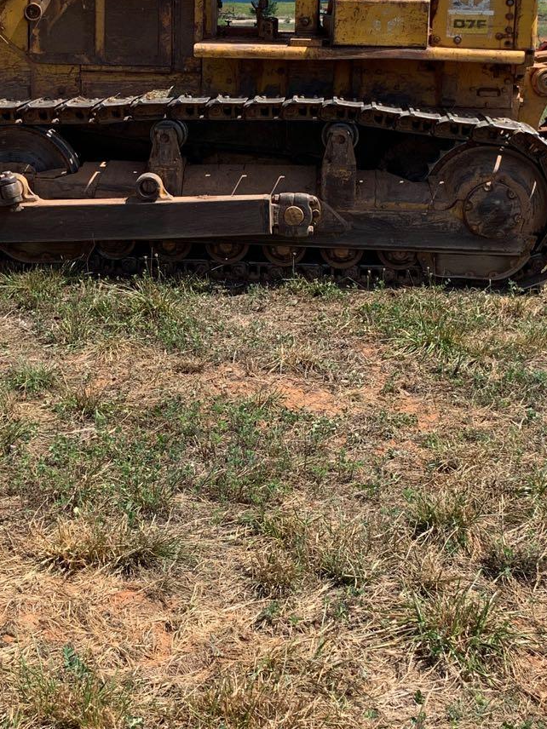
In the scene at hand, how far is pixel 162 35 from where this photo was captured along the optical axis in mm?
7007

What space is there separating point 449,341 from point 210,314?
1401 millimetres

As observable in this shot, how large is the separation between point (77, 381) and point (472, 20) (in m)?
3.58

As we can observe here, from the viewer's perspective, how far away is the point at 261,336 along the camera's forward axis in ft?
19.5

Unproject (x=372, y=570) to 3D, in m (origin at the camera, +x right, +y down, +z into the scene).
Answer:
(0.34, 0.70, 3.86)

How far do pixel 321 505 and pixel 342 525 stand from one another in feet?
0.76

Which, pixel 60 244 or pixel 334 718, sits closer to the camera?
pixel 334 718

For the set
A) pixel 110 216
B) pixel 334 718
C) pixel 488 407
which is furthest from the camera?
pixel 110 216

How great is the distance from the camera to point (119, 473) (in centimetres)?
442

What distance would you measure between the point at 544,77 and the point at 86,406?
4059 mm

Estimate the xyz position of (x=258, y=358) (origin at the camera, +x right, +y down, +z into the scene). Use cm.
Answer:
(-8, -5, 570)

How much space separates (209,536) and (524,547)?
3.80 feet

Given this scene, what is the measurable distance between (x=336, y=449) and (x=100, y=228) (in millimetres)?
2589

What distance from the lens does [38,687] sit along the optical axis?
317 centimetres

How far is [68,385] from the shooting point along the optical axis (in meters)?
5.26

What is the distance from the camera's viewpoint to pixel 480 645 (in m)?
3.54

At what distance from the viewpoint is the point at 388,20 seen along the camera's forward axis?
6536 millimetres

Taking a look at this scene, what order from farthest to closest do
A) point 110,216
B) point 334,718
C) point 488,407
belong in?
1. point 110,216
2. point 488,407
3. point 334,718

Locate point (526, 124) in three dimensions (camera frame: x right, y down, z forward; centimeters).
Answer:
(172, -163, 705)

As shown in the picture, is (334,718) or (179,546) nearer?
(334,718)

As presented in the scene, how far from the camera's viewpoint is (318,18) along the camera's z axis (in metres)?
6.69

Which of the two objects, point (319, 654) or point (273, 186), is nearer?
point (319, 654)

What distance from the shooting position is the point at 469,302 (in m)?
6.55
